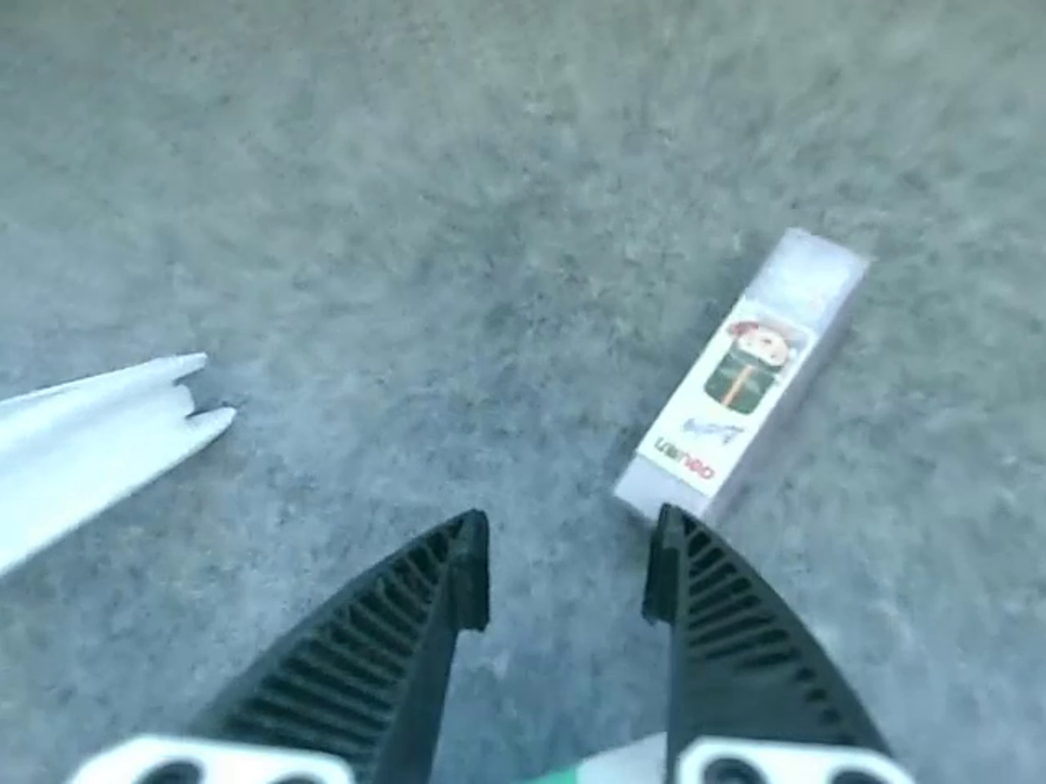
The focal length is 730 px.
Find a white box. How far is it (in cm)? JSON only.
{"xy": [754, 371], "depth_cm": 13.4}
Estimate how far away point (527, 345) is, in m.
0.161
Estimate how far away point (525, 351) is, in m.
0.161
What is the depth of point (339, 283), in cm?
18.3
